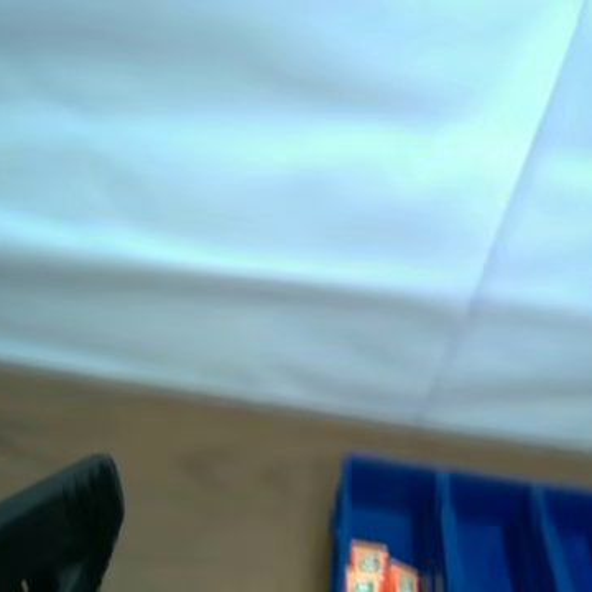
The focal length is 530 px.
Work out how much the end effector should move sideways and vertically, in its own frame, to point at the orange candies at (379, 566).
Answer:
left: 0.5 centimeters, down: 36.3 centimeters
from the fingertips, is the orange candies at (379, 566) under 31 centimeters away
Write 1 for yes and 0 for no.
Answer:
0
